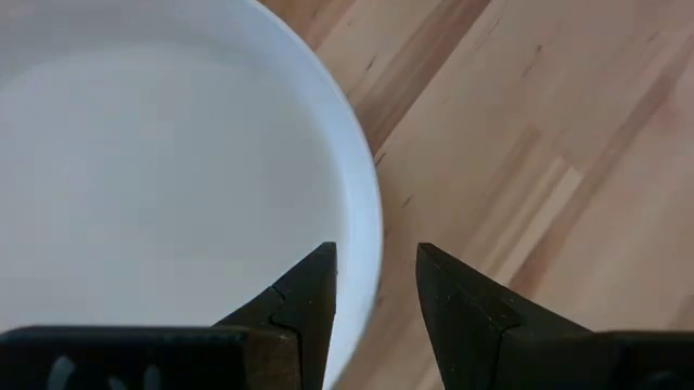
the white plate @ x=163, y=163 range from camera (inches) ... 5
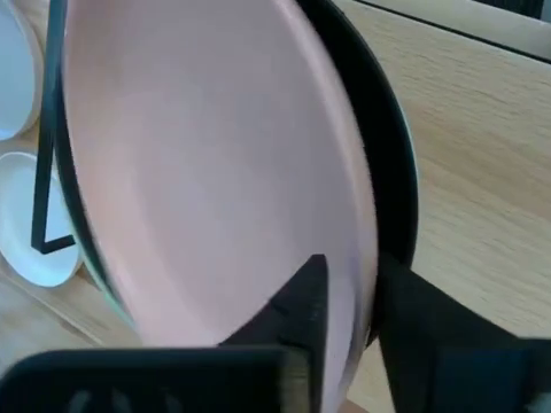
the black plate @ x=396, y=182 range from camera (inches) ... 4
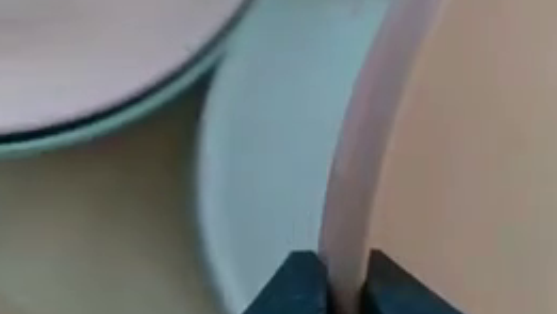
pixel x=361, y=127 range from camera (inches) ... 4
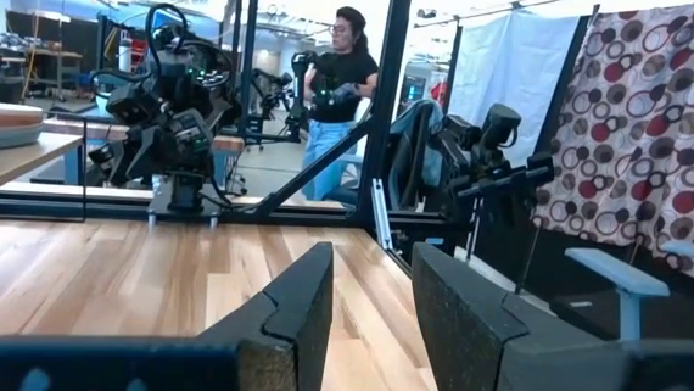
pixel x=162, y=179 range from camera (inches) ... 29
